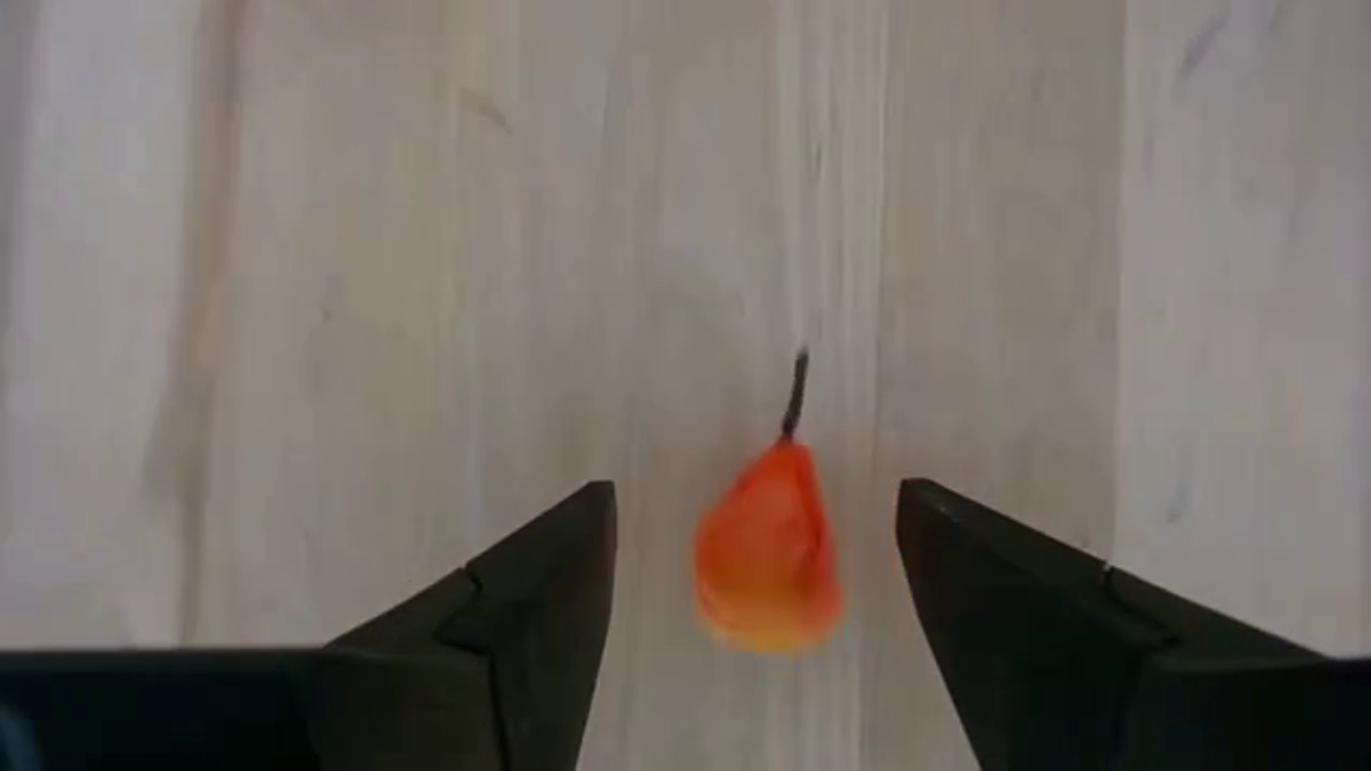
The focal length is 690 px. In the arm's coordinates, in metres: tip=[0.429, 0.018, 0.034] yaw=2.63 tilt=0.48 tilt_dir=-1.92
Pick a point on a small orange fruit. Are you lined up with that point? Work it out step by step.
Small orange fruit: pixel (765, 551)
Spot straight below the gripper: (754, 501)
Gap right in the picture ≈ 0.001 m
Gap up in the picture ≈ -0.008 m
Picture right, in the arm's axes = (cos(yaw), sin(yaw)) = (cos(2.63), sin(2.63)) = (-0.872, 0.490)
Picture up, in the arm's axes = (-sin(yaw), cos(yaw)) = (-0.490, -0.872)
Move = gap right × picture right + gap up × picture up = 0.001 × (-0.872, 0.490) + (-0.008) × (-0.490, -0.872) = (0.003, 0.007) m
New position = tip + move = (0.429, 0.018) + (0.003, 0.007) = (0.432, 0.025) m
Length of the move = √(0.003² + 0.007²) = 0.008 m
Lined up (within 0.02 m)? 0.008 < 0.02, so yes
